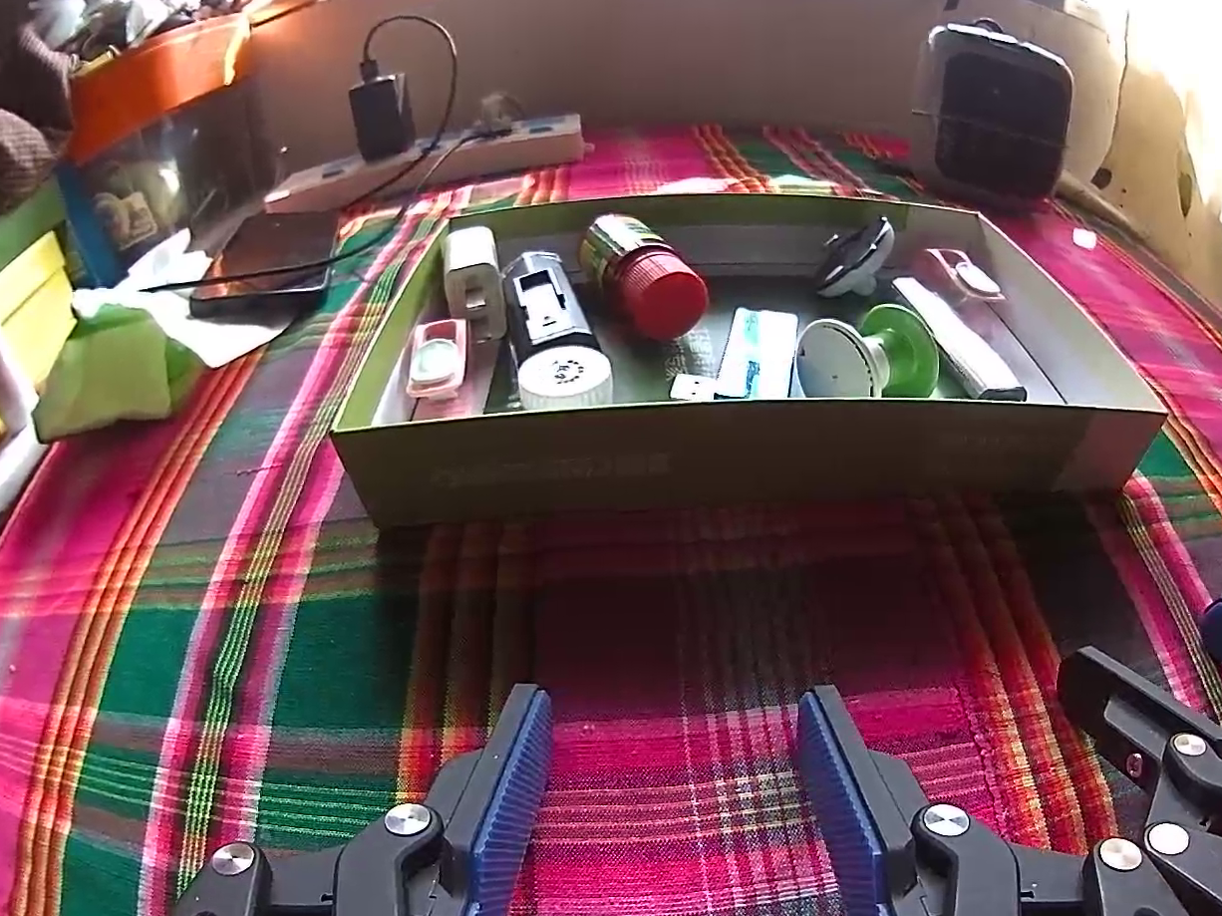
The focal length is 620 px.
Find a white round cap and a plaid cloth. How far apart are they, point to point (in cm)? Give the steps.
White round cap: pixel (559, 377), depth: about 16.7 cm
Plaid cloth: pixel (193, 656), depth: about 13.3 cm
Difference across the image: about 13.0 cm
Depth difference = 16.7 - 13.3 = 3.4 cm
Total distance = sqrt(difference across the image^2 + depth difference^2) = sqrt(13.0^2 + 3.4^2) = 13.4 cm
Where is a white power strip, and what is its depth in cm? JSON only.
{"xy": [536, 143], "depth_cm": 36.5}
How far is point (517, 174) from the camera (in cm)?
36.4
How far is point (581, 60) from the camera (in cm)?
43.4
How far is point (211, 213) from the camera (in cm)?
40.6
